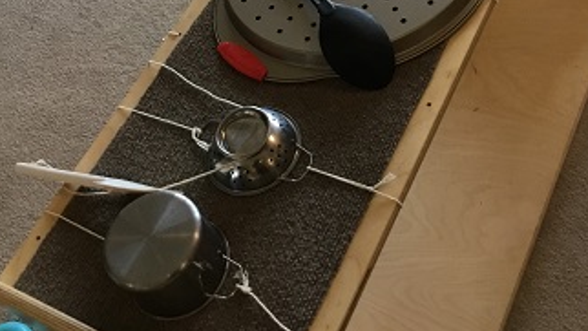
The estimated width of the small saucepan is 0.11 meters.
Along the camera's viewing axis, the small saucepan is 1.40 meters out.
